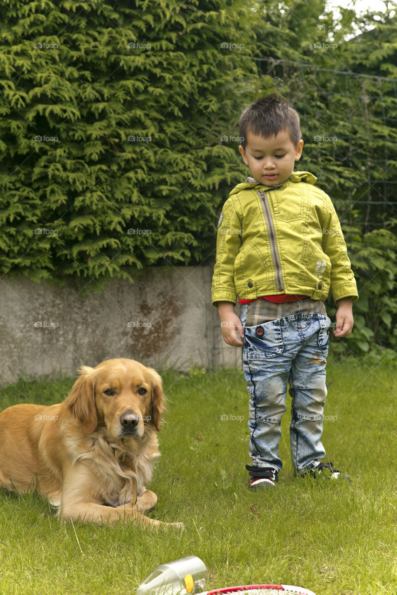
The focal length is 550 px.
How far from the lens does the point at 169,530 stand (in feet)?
7.48

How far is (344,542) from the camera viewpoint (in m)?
2.11

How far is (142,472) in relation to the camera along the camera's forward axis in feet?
9.07

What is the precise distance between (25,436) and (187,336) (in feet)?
8.99

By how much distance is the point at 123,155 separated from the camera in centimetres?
515

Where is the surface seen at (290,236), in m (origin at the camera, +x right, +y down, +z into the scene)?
(0.48, -0.32, 2.90)

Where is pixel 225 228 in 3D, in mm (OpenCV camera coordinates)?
(146, -378, 3037)

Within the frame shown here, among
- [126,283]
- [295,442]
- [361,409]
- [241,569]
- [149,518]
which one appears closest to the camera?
[241,569]

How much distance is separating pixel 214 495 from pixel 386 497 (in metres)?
0.85

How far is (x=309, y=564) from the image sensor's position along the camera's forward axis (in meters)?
1.92

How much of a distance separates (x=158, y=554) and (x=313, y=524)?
2.28 ft

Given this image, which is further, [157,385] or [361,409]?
[361,409]

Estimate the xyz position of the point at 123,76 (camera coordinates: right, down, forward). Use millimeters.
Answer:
(-713, -2087, 5215)

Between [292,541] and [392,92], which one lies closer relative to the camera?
[292,541]

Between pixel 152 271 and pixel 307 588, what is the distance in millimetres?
3981

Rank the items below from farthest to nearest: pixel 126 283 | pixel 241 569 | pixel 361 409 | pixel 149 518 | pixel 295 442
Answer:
1. pixel 126 283
2. pixel 361 409
3. pixel 295 442
4. pixel 149 518
5. pixel 241 569

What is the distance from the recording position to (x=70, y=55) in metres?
4.95

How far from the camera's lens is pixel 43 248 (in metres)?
4.97

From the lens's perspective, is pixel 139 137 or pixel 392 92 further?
pixel 392 92

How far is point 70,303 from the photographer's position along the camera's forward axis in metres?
5.26

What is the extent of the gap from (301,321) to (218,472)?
1.03 metres

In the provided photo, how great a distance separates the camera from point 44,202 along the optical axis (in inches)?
195

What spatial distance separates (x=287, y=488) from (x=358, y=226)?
4.42 meters
